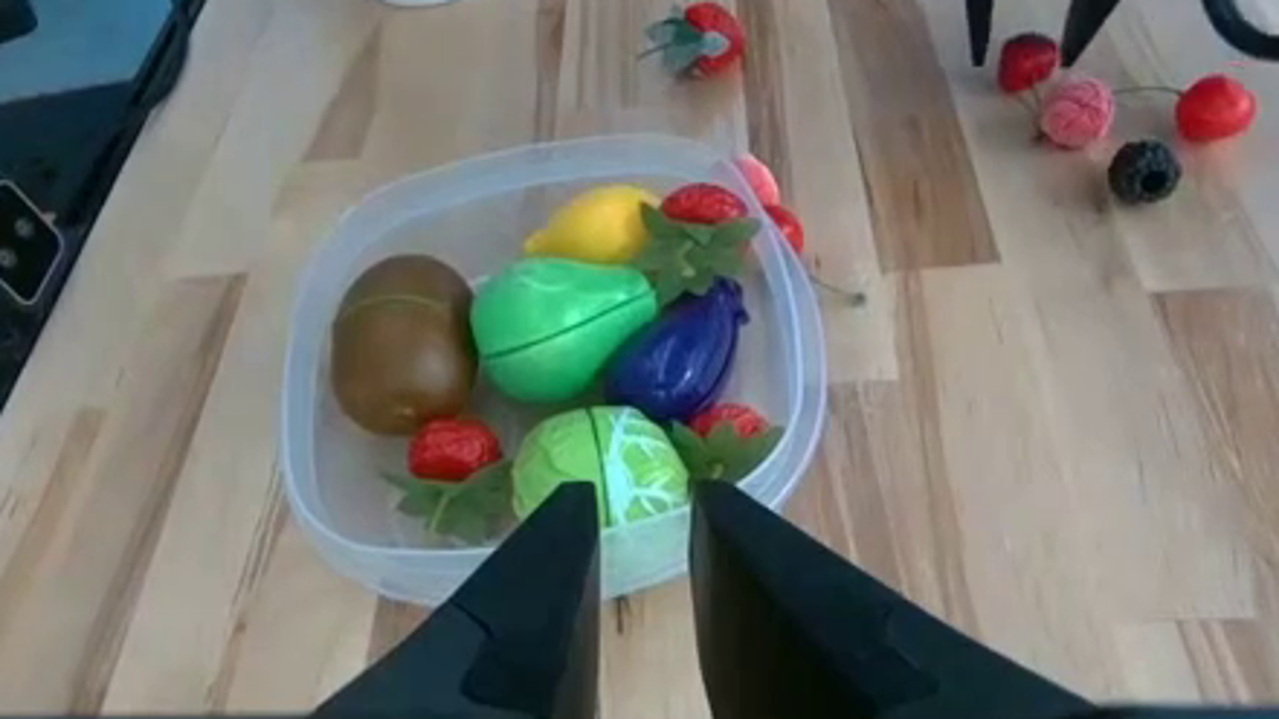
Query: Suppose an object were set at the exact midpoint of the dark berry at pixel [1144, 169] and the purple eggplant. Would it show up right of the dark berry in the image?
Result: no
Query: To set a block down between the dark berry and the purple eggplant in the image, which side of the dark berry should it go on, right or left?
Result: left
